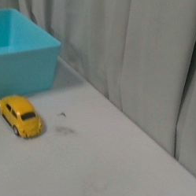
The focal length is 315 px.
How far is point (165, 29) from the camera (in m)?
0.434
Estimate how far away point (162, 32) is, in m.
0.442
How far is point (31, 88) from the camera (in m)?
0.616
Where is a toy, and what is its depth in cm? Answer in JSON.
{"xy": [20, 115], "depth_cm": 50.1}
